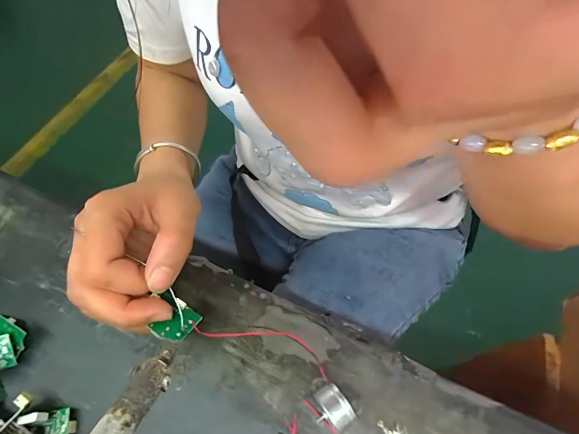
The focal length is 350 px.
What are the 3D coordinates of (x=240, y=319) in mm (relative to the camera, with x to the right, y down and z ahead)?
(-33, 68, 232)

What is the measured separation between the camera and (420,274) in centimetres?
36.8

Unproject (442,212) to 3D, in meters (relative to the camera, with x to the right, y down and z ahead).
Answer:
(0.179, -0.005, 0.424)

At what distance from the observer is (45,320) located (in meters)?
0.226

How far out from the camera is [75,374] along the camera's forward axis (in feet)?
0.685

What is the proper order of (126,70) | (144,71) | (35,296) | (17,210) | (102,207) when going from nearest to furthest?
(102,207) → (35,296) → (17,210) → (144,71) → (126,70)

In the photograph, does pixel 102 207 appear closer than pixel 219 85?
Yes

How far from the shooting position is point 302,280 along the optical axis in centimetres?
32.9

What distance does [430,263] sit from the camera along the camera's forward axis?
38.8cm

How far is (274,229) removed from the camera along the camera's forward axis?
0.461 m

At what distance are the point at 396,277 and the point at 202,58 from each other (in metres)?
0.263

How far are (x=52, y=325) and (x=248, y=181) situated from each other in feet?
0.885

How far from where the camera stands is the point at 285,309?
0.235m

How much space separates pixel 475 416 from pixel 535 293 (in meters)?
0.825

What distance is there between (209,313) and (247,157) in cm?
21.1

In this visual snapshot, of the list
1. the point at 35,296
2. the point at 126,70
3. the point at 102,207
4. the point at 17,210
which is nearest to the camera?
the point at 102,207

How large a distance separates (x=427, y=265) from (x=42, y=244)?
359mm

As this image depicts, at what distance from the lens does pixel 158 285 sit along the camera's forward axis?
18.2 centimetres

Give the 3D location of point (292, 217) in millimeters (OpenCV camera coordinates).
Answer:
(3, 0, 416)

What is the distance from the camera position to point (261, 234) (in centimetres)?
49.8

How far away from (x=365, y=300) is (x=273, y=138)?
161 mm

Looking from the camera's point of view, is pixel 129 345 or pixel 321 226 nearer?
pixel 129 345
